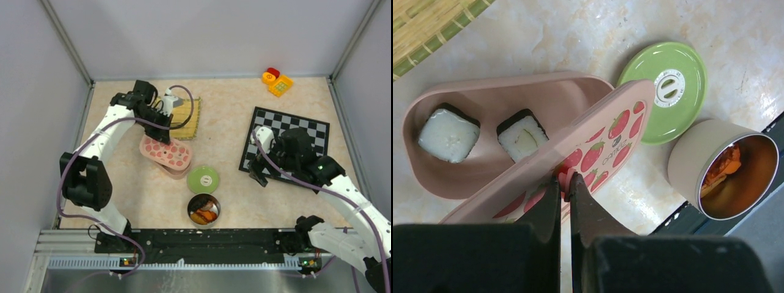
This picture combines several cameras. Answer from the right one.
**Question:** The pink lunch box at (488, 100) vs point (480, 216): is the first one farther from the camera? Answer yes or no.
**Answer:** Yes.

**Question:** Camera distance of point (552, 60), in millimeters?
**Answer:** Point (552, 60) sits about 256 millimeters away.

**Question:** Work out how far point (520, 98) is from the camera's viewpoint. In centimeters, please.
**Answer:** The camera is 25.7 centimeters from point (520, 98).

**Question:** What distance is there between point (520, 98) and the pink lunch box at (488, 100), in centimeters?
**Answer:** ~3.2 centimeters

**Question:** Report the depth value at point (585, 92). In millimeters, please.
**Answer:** Looks like 276 millimeters.

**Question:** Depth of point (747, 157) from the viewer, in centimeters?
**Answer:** Point (747, 157) sits about 36.2 centimeters away.

